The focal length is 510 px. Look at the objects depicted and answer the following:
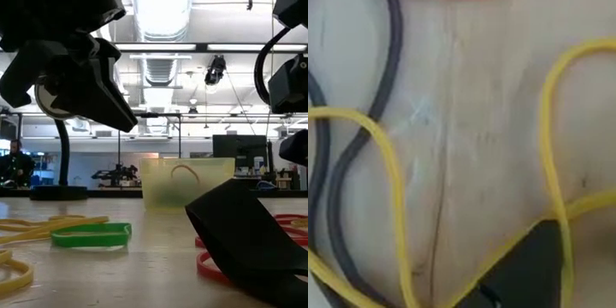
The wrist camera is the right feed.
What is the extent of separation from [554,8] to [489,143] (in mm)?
33

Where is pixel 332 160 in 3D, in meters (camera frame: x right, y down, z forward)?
(-0.030, 0.002, 0.128)

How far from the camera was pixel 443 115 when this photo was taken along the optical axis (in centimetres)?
11.8

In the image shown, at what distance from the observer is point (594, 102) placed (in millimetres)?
107

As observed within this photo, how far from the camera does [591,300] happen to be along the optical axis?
4.23 inches

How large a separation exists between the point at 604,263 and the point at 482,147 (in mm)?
37

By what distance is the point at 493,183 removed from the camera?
115mm

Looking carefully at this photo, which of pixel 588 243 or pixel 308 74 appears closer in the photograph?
pixel 588 243

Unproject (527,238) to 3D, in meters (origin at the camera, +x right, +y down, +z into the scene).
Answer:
(0.013, 0.016, 0.096)

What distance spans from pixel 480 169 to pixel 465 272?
0.024 m

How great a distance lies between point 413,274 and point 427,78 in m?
0.045

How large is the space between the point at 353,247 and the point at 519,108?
5.1 centimetres

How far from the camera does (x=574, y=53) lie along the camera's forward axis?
107 millimetres

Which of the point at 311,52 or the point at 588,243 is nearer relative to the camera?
the point at 588,243

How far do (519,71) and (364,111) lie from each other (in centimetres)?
3.8

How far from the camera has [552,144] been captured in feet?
0.362

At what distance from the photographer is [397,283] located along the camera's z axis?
12.2cm

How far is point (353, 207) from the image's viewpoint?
12.6cm

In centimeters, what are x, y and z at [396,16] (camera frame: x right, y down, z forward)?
(-1.4, -3.1, 12.1)

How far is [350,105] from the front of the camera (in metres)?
0.126
